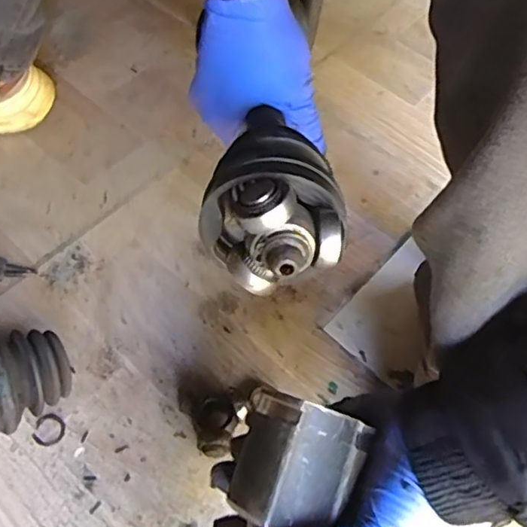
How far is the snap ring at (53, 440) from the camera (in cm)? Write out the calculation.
Endpoints: (31, 434), (65, 434)
True size ≈ 3.0 cm
Apparent size = 65 - 31 = 34 px
Focal length ≈ 590 px
Depth = focal length * true size / apparent size = 590 * 3.0 / 34 = 52.1 cm
